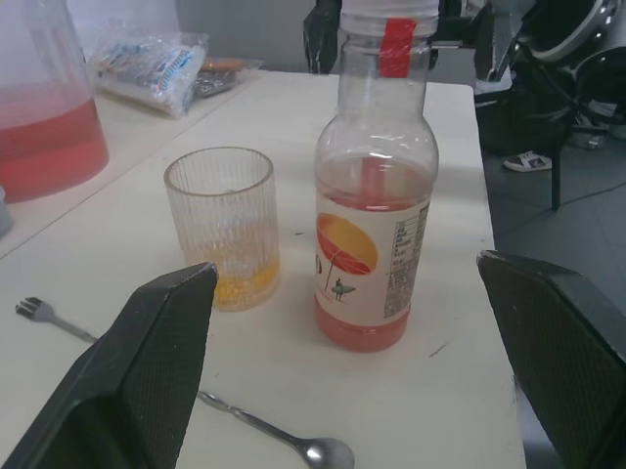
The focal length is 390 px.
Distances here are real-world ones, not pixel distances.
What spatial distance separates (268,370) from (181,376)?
0.163 meters

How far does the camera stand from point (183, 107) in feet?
1.848

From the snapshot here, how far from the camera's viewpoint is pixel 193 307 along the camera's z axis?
82 mm

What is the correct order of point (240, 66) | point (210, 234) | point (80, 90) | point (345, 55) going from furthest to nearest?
point (240, 66)
point (80, 90)
point (210, 234)
point (345, 55)

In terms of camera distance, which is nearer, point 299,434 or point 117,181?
point 299,434

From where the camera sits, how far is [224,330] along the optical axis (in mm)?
255

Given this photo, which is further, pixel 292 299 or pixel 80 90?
pixel 80 90

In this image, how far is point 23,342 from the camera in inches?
9.68

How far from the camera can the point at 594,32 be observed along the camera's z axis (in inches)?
10.40

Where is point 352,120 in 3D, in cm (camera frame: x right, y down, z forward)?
(1.8, -5.3, 17.6)

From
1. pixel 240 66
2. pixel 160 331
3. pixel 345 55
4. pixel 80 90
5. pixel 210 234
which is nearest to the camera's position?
pixel 160 331

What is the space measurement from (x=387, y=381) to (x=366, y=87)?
0.158 meters

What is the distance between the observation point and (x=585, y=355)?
0.204 feet

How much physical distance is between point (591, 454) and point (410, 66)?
14.5 centimetres

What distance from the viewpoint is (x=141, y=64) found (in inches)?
22.78

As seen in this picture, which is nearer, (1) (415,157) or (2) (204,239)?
(1) (415,157)

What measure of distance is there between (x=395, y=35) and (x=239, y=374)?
0.194 m

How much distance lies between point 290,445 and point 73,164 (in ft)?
1.193

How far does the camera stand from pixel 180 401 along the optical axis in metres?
0.073

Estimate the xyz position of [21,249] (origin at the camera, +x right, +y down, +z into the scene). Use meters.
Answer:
(-0.248, 0.012, 0.324)

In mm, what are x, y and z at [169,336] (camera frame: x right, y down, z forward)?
(-26, 18, 69)

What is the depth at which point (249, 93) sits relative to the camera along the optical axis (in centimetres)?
65.0

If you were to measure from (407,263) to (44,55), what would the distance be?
0.380 metres
